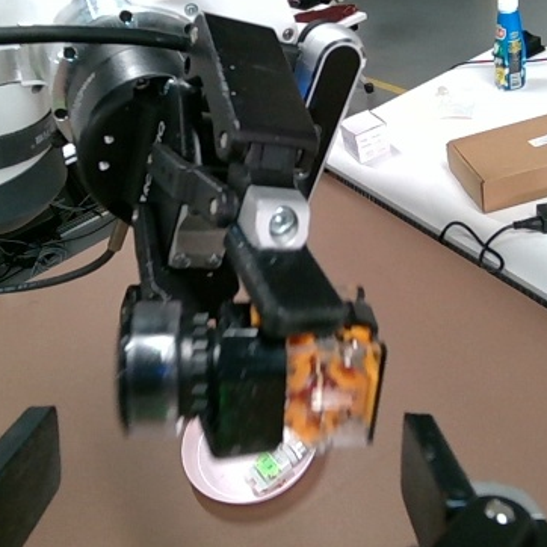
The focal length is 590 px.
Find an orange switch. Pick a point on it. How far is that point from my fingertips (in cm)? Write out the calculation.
Where the fingertips would meet: at (235, 425), depth: about 16.4 cm
Orange switch: at (334, 386), depth: about 19.3 cm
Forward = object depth - fingertip depth = 19.3 - 16.4 = 2.9 cm
Right of the fingertips: about 3.1 cm
Down from the fingertips: about -0.2 cm
Total distance = sqrt(forward^2 + right^2 + down^2) = sqrt(2.9^2 + 3.1^2 + (-0.2)^2) = 4.2 cm
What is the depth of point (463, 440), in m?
0.697
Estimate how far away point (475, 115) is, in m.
1.332
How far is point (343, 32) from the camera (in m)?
0.272
